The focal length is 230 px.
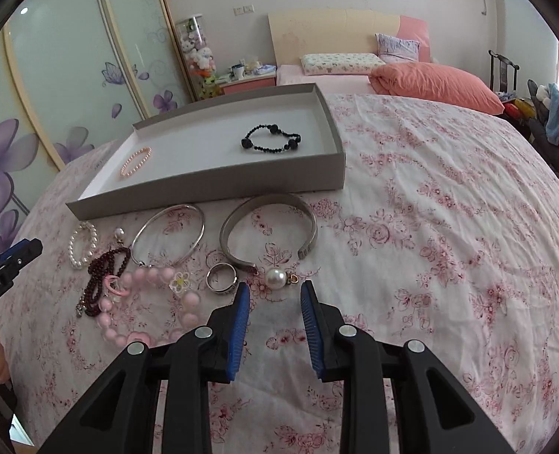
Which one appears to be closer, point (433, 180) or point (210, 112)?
point (433, 180)

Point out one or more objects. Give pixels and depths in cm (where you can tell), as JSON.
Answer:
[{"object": "dark red bead string", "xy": [103, 273]}, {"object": "pearl charm", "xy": [276, 278], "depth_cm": 13.2}, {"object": "black bead bracelet", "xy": [270, 139]}, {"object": "pink bead bracelet", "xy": [136, 162]}, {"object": "grey tray", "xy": [209, 192], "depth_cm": 18.5}, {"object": "wide silver cuff", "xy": [269, 233], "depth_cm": 16.4}]

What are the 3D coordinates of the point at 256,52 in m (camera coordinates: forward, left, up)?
(1.641, 0.198, 1.609)

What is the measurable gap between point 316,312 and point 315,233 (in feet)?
0.215

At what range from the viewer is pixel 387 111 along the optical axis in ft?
0.888

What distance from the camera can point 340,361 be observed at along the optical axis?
0.213 feet

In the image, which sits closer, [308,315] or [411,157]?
[308,315]

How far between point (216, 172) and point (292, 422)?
172mm

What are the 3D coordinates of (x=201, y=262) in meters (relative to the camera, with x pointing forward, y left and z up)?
(0.156, 0.056, -0.025)

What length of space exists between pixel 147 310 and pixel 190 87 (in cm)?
241.8

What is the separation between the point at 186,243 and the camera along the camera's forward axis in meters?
0.170

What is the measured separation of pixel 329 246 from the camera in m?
0.149

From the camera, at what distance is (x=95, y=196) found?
0.184m

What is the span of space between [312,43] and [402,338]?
2193mm

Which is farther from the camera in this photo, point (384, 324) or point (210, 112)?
point (210, 112)

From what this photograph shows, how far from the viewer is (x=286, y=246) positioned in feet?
0.506

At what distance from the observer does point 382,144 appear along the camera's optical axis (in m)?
0.219

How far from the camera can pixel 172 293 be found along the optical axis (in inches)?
5.61
